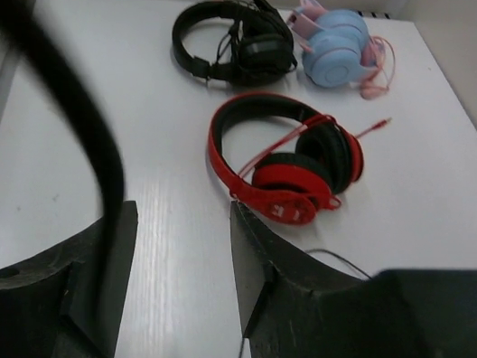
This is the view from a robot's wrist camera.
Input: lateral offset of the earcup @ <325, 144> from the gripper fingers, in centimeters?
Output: Right 14.9 cm
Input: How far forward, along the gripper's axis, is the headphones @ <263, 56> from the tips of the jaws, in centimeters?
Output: Approximately 34.0 cm
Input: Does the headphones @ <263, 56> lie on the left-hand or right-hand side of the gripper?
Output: Right
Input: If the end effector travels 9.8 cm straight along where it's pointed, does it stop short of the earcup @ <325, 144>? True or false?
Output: True
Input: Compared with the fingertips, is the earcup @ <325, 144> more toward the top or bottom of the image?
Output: Top
